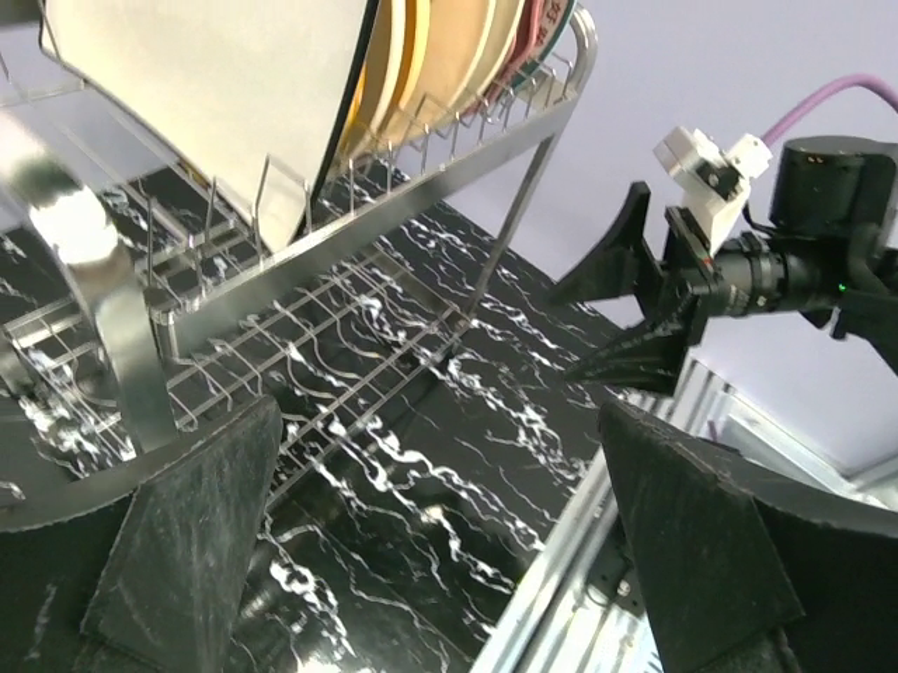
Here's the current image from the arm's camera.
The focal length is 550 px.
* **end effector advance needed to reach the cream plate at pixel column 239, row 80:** 17.3 centimetres
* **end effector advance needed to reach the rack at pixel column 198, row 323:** 7.1 centimetres
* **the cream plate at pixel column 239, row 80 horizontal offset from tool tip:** Left: 9.8 centimetres
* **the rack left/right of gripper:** Left
